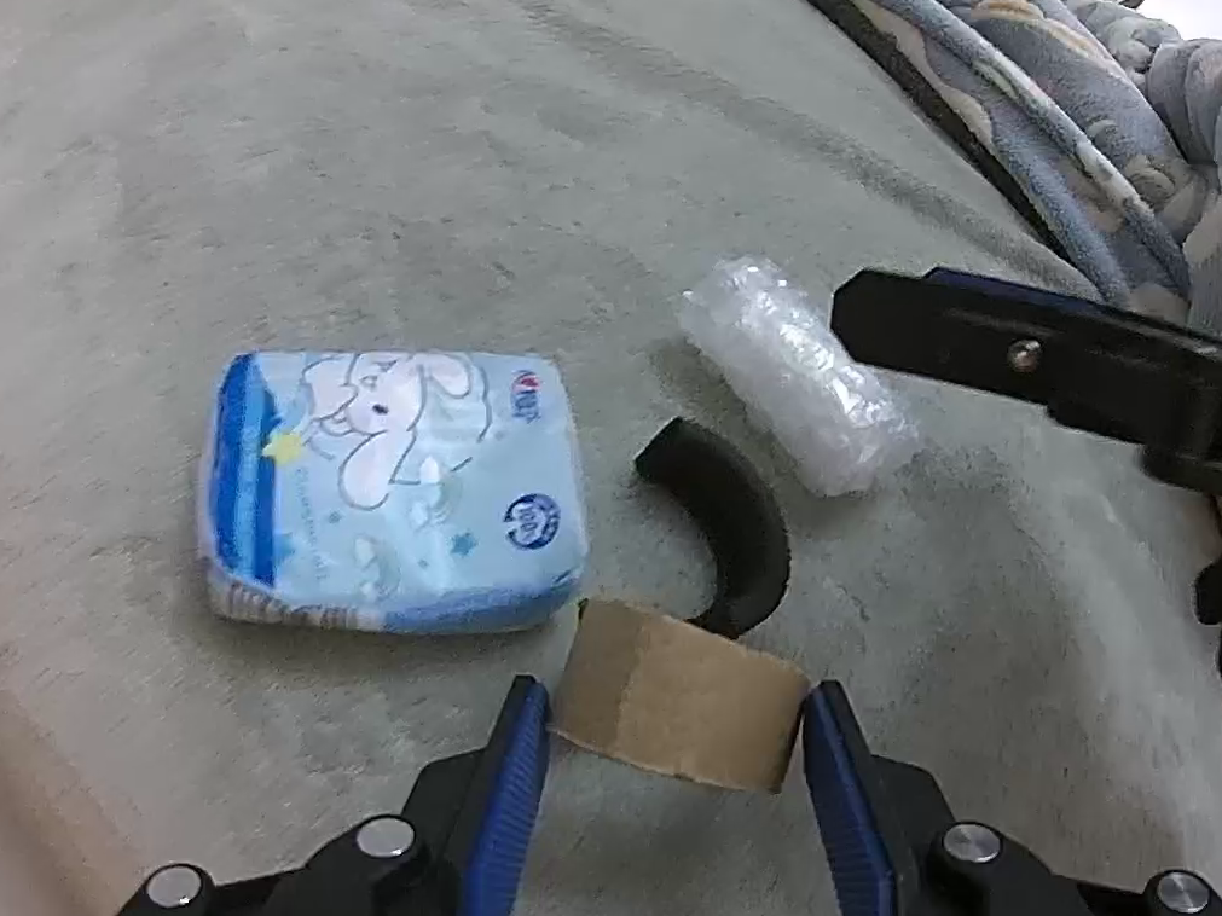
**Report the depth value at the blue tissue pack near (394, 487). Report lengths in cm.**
13.3 centimetres.

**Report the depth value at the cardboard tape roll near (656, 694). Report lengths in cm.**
10.1 centimetres.

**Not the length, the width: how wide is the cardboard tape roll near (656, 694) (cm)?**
2.1 centimetres.

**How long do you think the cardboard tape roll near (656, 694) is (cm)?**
3.7 centimetres.

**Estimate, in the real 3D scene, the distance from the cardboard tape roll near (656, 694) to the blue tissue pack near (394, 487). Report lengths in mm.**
67 millimetres.

